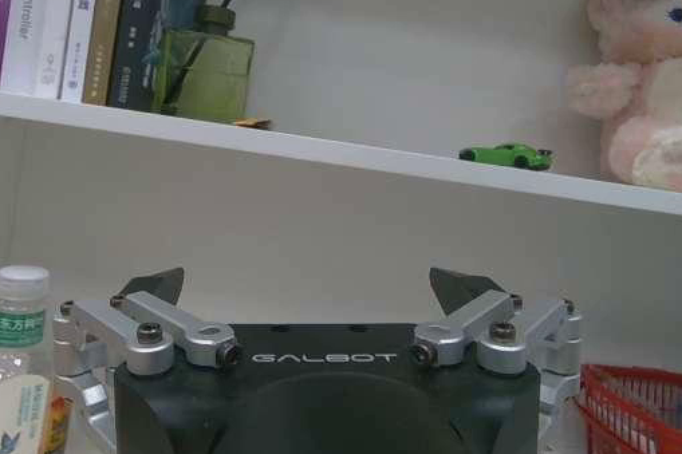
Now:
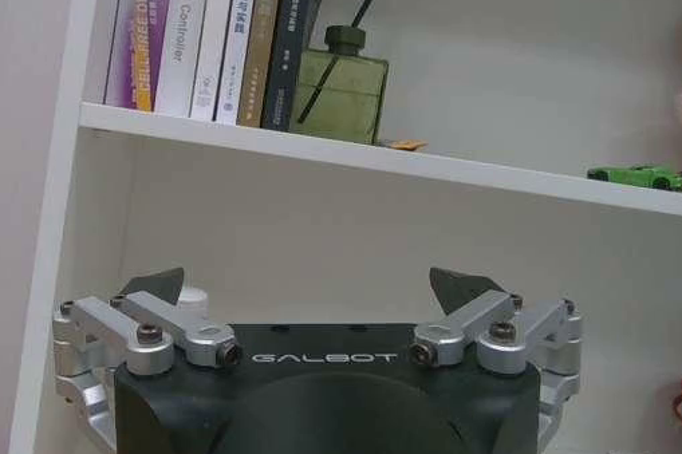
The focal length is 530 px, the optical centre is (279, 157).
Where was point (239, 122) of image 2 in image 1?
[84, 100]
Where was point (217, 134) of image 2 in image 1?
[44, 110]
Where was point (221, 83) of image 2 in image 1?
[66, 61]
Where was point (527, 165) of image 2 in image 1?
[421, 149]
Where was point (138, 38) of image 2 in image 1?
out of view
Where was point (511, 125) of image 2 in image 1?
[405, 108]
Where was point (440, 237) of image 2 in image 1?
[334, 222]
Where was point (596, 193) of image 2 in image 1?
[438, 169]
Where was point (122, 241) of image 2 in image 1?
[8, 227]
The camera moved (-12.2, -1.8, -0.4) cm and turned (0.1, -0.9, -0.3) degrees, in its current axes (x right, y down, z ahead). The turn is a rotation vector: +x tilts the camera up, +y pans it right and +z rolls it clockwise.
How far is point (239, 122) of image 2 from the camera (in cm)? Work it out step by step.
Same point in image 1: (84, 100)
Lens distortion: small
With the camera's turn undone = (84, 100) rotated by (-0.1, 0.9, 0.3) degrees = (94, 100)
Disparity in x = 94 - 239 = -145 px
Pixels from centre = 94 - 279 = -185 px
Depth = (focal length * move right - pixels from centre * move ahead) / disparity = (530 * (-12.2) - (-185) * (-0.4)) / (-145) = (-6466 - 74) / (-145) = -6540 / (-145) = 45.1 cm
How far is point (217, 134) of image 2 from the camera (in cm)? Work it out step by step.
Same point in image 1: (44, 110)
Lens distortion: small
With the camera's turn undone = (44, 110) rotated by (-0.1, 0.9, 0.3) degrees = (54, 110)
Disparity in x = 54 - 217 = -163 px
Pixels from centre = 54 - 279 = -225 px
Depth = (focal length * move right - pixels from centre * move ahead) / disparity = (530 * (-12.2) - (-225) * (-0.4)) / (-163) = (-6466 - 90) / (-163) = -6556 / (-163) = 40.2 cm
